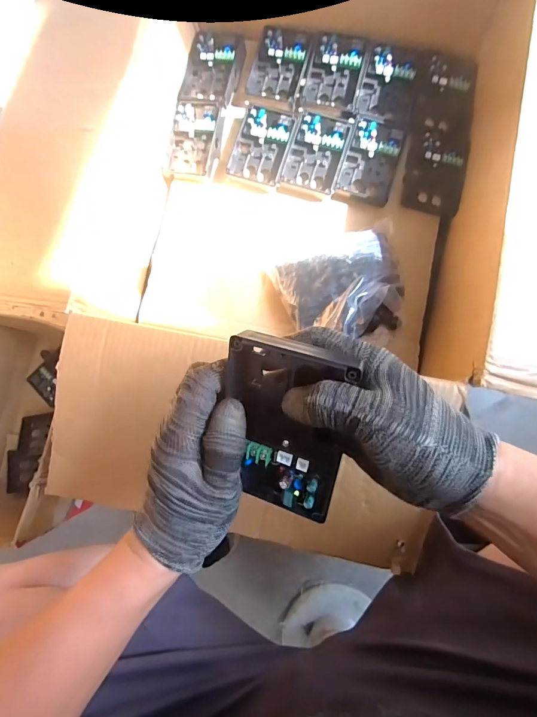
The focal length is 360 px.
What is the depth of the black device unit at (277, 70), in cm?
57.9
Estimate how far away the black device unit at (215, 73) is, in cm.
59.2
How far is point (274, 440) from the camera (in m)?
0.238
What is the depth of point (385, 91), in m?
0.551
